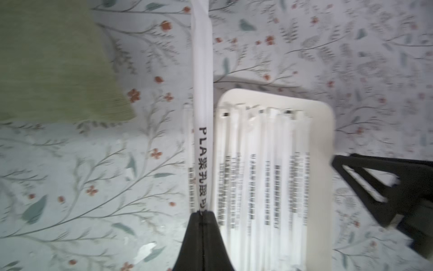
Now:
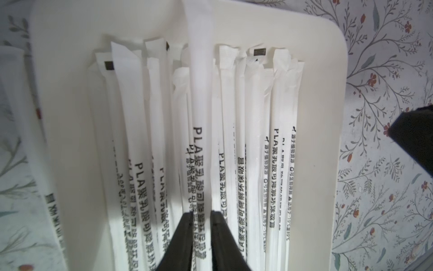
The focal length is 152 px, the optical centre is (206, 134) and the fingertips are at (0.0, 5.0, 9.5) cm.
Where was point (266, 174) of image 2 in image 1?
[291, 177]
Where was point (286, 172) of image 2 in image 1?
[303, 179]
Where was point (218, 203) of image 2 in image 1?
[263, 188]
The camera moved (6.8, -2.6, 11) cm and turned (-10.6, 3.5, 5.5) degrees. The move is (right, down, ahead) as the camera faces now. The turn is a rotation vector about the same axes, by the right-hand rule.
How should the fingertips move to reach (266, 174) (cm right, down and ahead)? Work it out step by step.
Same point in image 1: (291, 177)
Lens distortion: small
Without the rotation = (291, 177) rotated by (10.6, -3.5, -5.5) degrees = (279, 140)
Shift in y = 140 - 174 = -34 px
Pixels from centre = 140 - 134 = 6 px
Depth = (focal length * move down - pixels from centre * move ahead) / shift = (152 * (-2.6) - 6 * 11) / (-34) = (-395.2 - 66) / (-34) = -461.2 / (-34) = 13.6 cm
Right of the camera: about 5.4 cm
Down from the camera: about 3.4 cm
Offset = (right, down, depth) - fingertips = (5.4, 3.4, 13.6) - (0.0, 5.0, 9.5) = (5.4, -1.6, 4.1) cm
Between the fingers? no
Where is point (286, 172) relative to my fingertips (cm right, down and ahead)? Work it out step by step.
Same point in image 1: (303, 179)
Lens distortion: small
Without the rotation = (303, 179) rotated by (10.6, -3.5, -5.5) degrees = (290, 140)
Shift in y = 140 - 172 = -32 px
Pixels from centre = 140 - 134 = 6 px
Depth = (focal length * move down - pixels from centre * move ahead) / shift = (152 * (-2.6) - 6 * 11) / (-32) = (-395.2 - 66) / (-32) = -461.2 / (-32) = 14.4 cm
Right of the camera: about 7.7 cm
Down from the camera: about 3.4 cm
Offset = (right, down, depth) - fingertips = (7.7, 3.4, 14.4) - (0.0, 5.0, 9.5) = (7.7, -1.6, 4.9) cm
Between the fingers? no
